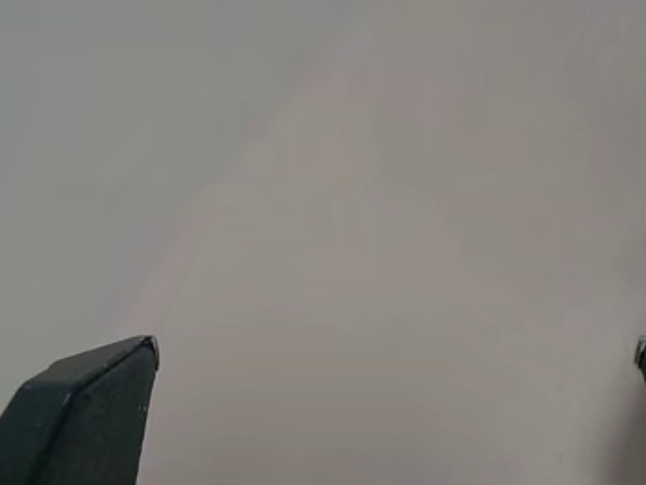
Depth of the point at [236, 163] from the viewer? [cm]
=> I'd estimate 36.9 cm.
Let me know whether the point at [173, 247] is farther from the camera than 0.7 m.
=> no
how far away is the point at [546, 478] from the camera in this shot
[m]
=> Estimated at 0.231 m.
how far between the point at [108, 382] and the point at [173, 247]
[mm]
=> Roughly 266 mm in a straight line.
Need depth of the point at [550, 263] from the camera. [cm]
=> Its depth is about 28.7 cm.
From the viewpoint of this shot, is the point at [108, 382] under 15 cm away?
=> yes
